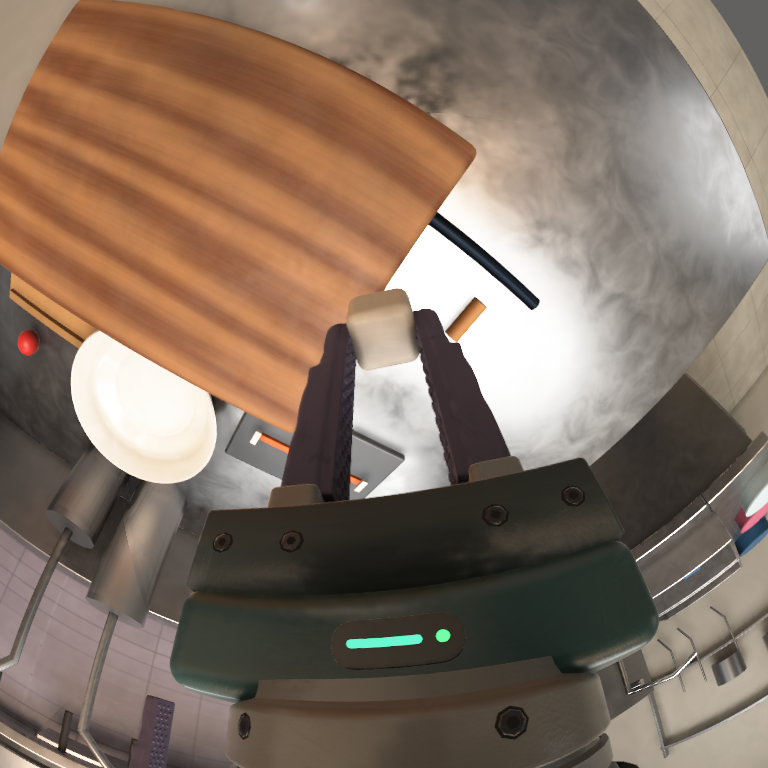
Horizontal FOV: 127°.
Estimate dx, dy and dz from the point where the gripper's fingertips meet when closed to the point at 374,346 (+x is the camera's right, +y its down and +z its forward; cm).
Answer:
(-0.4, 0.9, -1.3)

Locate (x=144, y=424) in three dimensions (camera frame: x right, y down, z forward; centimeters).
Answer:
(-33.5, 5.7, 40.4)

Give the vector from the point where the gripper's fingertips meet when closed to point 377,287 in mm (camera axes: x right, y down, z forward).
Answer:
(-6, -60, 132)

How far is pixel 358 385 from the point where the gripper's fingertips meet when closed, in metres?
0.25

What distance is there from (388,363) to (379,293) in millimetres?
34

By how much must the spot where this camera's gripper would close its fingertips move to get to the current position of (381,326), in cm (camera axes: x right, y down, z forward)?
(-0.1, 0.0, -1.8)

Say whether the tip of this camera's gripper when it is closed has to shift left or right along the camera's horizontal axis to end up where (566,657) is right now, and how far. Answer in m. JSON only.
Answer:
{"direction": "right", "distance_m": 0.025}

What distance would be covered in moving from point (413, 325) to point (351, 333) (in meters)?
0.03

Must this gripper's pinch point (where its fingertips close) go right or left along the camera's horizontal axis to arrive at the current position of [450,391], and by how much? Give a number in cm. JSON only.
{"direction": "right", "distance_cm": 2.0}

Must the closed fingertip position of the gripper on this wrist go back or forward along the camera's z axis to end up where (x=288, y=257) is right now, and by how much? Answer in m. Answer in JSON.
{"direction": "forward", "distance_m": 0.111}

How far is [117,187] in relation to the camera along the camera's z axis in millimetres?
221

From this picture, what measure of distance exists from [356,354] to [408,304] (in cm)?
3.3

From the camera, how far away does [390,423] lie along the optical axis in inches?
17.59

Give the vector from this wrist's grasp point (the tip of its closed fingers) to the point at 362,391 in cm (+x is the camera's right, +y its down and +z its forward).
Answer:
(-2.6, 3.4, 25.1)

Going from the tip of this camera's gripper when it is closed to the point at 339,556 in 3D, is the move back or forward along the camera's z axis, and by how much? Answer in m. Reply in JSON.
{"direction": "back", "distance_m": 0.112}

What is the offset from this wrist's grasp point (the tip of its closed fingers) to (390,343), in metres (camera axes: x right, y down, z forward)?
(0.003, 0.007, -0.013)

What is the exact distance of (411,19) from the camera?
0.633 feet

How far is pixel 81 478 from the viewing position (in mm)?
390

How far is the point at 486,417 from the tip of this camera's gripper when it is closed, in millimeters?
87

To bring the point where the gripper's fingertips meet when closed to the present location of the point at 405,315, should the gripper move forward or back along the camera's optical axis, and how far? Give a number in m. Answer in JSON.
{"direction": "back", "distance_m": 0.020}
